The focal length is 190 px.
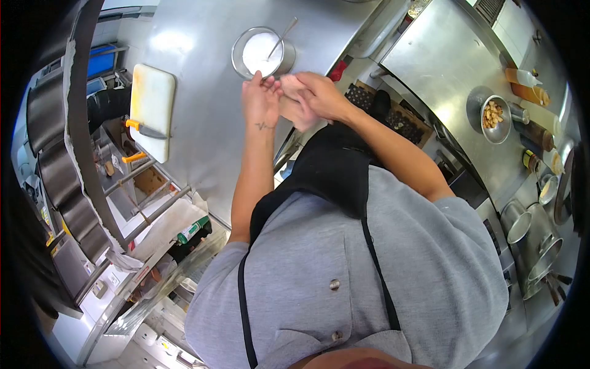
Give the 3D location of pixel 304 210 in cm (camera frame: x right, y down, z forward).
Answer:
(0.8, 3.1, 28.0)

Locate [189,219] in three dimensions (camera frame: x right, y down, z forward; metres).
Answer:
(-0.391, 0.109, 0.586)

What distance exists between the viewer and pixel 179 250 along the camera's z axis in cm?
179.6

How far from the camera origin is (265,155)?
0.341m

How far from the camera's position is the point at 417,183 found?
0.285 meters

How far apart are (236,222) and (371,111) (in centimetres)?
110.6

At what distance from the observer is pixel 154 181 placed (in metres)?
1.650

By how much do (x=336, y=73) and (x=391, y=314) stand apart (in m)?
0.662

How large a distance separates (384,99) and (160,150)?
127.3 cm

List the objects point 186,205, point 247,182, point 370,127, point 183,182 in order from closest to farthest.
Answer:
1. point 370,127
2. point 247,182
3. point 186,205
4. point 183,182

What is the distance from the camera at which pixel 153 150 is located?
2.084 feet

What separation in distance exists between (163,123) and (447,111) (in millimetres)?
972

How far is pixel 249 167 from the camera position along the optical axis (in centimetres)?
33.7

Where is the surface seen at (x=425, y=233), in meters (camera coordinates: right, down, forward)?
(0.135, 0.047, 0.163)

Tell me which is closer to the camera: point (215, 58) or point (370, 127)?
point (370, 127)

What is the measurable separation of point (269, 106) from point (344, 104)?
0.448 feet

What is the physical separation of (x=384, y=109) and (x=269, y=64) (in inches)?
38.47

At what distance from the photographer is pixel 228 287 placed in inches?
7.85

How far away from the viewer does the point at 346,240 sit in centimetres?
19.2

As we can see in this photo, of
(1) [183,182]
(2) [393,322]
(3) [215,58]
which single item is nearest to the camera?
(2) [393,322]

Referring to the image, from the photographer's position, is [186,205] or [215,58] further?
[186,205]

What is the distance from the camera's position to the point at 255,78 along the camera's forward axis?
311mm

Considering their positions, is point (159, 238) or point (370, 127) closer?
point (370, 127)
